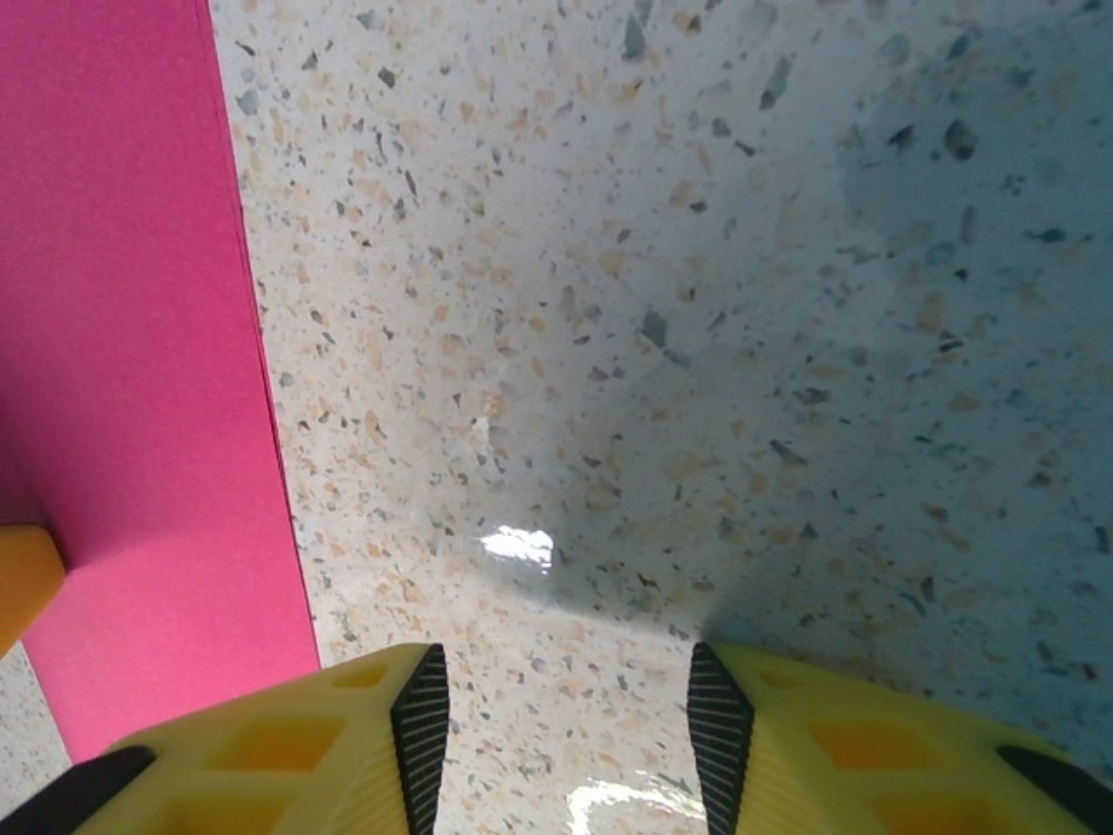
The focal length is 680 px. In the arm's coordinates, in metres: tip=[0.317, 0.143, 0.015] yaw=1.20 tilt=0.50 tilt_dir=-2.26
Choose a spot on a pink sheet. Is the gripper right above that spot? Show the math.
Pink sheet: at (136, 425)
Where the gripper would land: (596, 642)
Offset right in the picture ≈ -0.108 m
Offset up in the picture ≈ 0.019 m
Picture right, in the arm's axes = (cos(yaw), sin(yaw)) = (cos(1.20), sin(1.20)) = (0.362, 0.932)
Picture up, in the arm's axes = (-sin(yaw), cos(yaw)) = (-0.932, 0.362)
Move = offset right · picture right + offset up · picture up = -0.108 · (0.362, 0.932) + 0.019 · (-0.932, 0.362) = (-0.057, -0.094) m
Target = tip + move = (0.317, 0.143) + (-0.057, -0.094) = (0.260, 0.049) m
Length of the move = √((-0.057)² + (-0.094)²) = 0.110 m
Lined up (within 0.02 m)? 0.110 ≥ 0.02, so no
